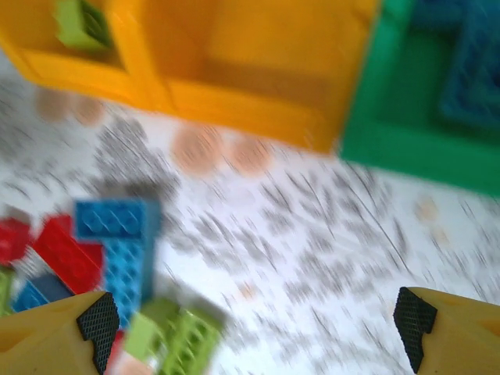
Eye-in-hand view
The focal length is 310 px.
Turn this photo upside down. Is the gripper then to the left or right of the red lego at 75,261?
left
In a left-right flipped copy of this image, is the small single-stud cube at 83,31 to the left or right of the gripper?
right
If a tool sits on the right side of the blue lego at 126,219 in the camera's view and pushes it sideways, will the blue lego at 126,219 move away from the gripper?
yes
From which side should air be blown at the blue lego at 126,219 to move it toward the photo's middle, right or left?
left
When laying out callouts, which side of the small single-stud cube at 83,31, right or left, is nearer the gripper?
right
